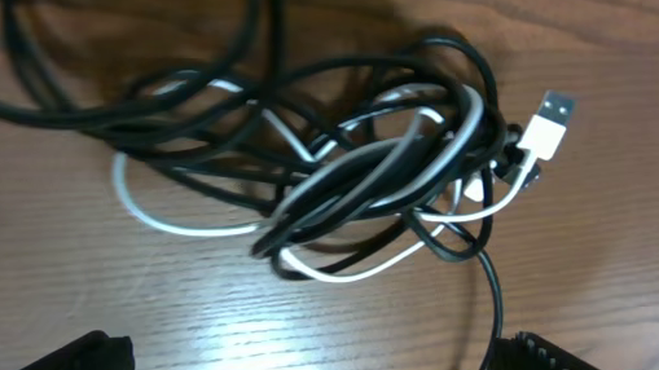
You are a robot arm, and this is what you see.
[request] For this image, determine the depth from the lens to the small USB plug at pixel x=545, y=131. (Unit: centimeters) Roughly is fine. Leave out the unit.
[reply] 17
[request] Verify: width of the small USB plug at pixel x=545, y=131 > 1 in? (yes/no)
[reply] No.
